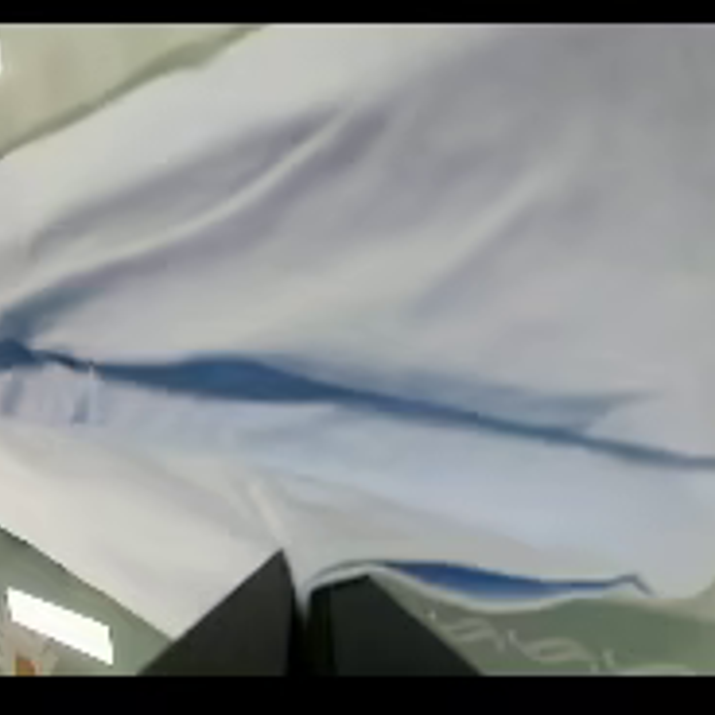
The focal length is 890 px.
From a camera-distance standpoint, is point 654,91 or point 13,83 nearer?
point 654,91

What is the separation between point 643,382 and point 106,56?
0.299 m

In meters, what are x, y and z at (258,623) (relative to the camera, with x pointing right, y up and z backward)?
(-0.017, -0.045, -0.147)

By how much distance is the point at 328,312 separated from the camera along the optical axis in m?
0.334

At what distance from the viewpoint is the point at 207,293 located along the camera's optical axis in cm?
39.0

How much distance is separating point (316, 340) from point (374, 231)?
0.049m

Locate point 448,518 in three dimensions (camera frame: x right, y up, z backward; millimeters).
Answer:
(32, -56, -310)

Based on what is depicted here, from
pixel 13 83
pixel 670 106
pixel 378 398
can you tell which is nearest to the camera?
pixel 670 106

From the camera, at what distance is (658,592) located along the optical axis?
0.849 feet

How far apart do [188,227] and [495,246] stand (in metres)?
0.159

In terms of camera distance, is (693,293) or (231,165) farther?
(231,165)

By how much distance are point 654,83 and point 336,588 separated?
159mm

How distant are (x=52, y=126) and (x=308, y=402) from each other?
228mm

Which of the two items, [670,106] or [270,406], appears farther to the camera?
[270,406]

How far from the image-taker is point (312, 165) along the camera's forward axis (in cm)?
33.1

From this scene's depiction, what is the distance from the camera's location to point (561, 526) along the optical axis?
0.923 ft

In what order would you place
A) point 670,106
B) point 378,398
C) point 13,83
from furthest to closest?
1. point 13,83
2. point 378,398
3. point 670,106

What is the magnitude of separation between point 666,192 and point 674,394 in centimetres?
5.4

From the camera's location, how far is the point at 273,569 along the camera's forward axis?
0.175 m

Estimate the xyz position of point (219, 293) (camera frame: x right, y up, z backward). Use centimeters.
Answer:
(-6.0, 2.8, -38.5)

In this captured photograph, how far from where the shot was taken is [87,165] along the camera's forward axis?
0.440 meters

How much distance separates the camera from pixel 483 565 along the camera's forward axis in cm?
29.5

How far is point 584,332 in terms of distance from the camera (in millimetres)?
265
